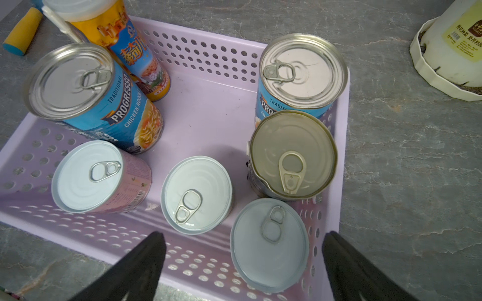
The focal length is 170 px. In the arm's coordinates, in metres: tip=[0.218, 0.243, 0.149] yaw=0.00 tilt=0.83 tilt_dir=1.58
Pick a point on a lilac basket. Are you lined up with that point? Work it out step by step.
Lilac basket: at (206, 108)
Spot straight below the gripper: (244, 231)
Offset right in the picture ≈ -0.063 m
Offset up in the picture ≈ 0.167 m
Picture right, in the arm's axes = (cos(yaw), sin(yaw)) = (cos(0.00), sin(0.00)) = (1.000, 0.000)
Picture up, in the arm's axes = (-sin(yaw), cos(yaw)) = (0.000, 1.000)
Move = offset right · picture right + offset up · picture up = -0.063 · (1.000, 0.000) + 0.167 · (0.000, 1.000) = (-0.063, 0.167) m
Goal = tip + move = (0.218, 0.243) + (-0.063, 0.167) = (0.155, 0.410) m
Distance to move = √((-0.063)² + 0.167²) = 0.178 m
Lined up (within 0.02 m)? 0.178 ≥ 0.02, so no
